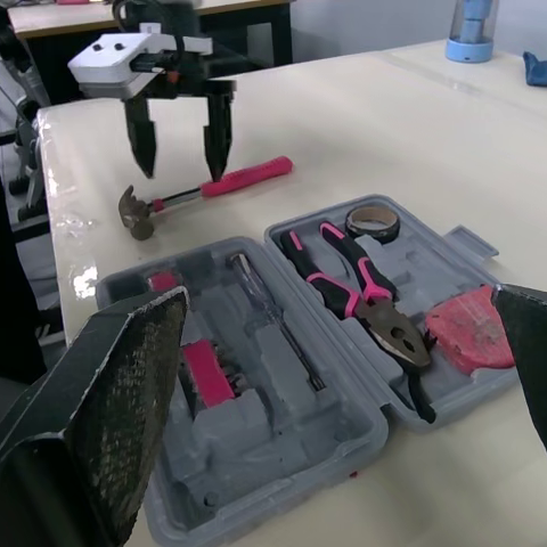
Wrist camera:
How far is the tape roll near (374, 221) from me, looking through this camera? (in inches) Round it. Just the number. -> 14
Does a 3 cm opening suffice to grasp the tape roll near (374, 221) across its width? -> No.
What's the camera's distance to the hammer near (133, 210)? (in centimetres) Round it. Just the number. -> 39
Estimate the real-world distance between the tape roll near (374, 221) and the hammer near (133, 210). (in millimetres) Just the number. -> 207
